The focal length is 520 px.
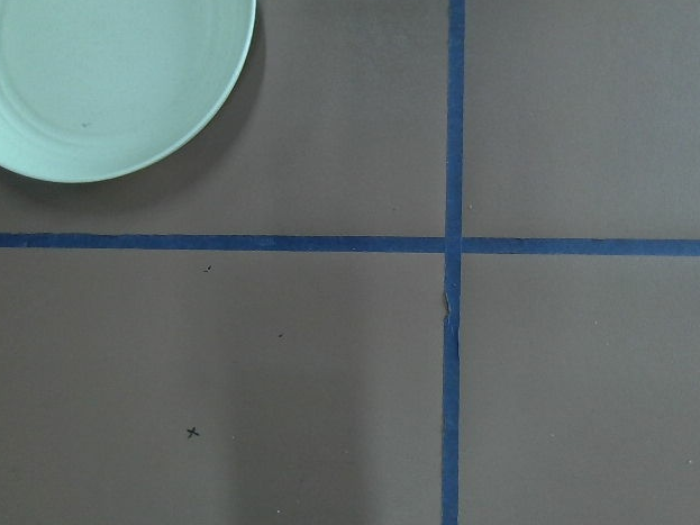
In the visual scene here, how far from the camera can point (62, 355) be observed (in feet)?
1.150

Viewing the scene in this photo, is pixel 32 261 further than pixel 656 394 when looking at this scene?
Yes

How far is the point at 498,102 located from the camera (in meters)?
0.332

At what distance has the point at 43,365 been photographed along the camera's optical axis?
0.351 metres

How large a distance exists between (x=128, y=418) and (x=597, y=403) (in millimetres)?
301

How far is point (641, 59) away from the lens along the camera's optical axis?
326 millimetres

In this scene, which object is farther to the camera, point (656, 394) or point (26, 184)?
point (26, 184)

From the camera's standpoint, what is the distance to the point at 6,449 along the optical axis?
0.351 metres

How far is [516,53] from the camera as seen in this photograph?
0.332 m

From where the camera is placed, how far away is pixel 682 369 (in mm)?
317

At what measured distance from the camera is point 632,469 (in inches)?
12.51

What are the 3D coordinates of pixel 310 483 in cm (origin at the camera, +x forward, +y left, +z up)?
(33.4, 2.5, -14.2)

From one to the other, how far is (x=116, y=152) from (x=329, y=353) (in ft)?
0.629

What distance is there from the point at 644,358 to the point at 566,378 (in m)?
0.049

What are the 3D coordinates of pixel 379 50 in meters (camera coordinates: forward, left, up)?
(0.340, -0.019, 0.139)

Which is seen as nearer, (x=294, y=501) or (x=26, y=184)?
(x=294, y=501)

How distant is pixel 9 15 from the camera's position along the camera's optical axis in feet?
1.165

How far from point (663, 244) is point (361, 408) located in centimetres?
21.5

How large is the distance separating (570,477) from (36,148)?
40.0 cm

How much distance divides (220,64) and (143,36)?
6.4cm

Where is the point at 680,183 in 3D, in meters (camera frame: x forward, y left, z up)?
(0.321, -0.205, 0.049)
